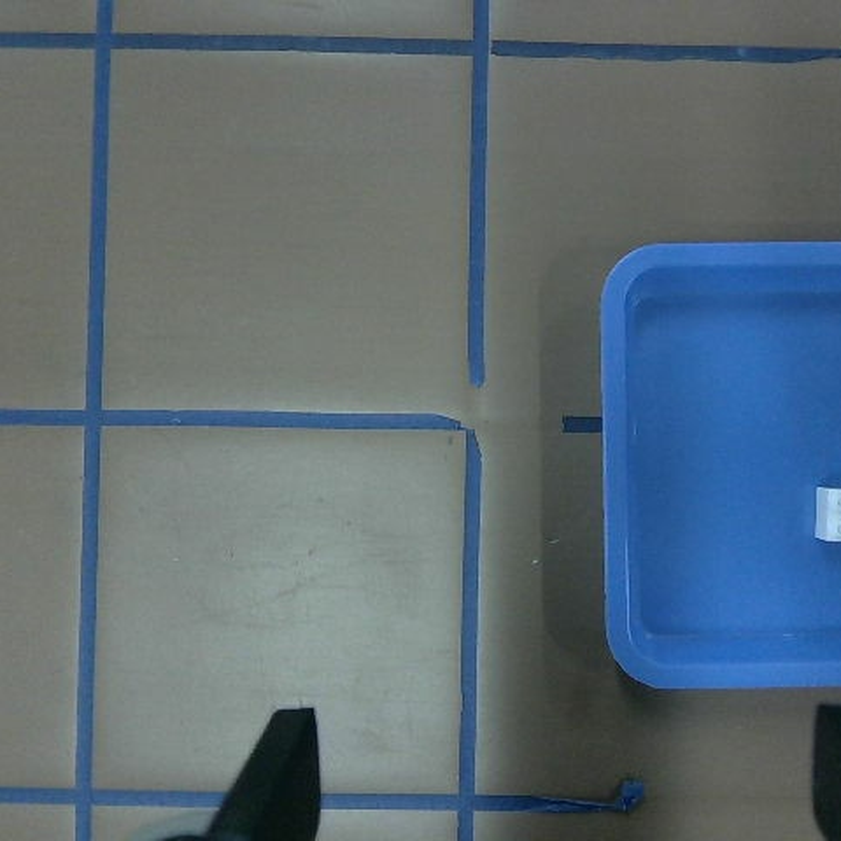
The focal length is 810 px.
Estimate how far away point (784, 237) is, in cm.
52.6
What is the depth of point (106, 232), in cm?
52.5
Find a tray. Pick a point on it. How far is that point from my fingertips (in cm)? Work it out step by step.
Where the fingertips would meet: pixel (570, 714), depth ≈ 16.0 cm
Tray: pixel (731, 580), depth ≈ 51.4 cm
Ahead = object depth - fingertip depth = 51.4 - 16.0 = 35.4 cm
Right of the fingertips ≈ 12.8 cm
Down from the fingertips ≈ 4.4 cm
Total distance = √(ahead² + right² + down²) = √(35.4² + 12.8² + 4.4²) = 37.9 cm
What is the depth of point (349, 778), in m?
0.519
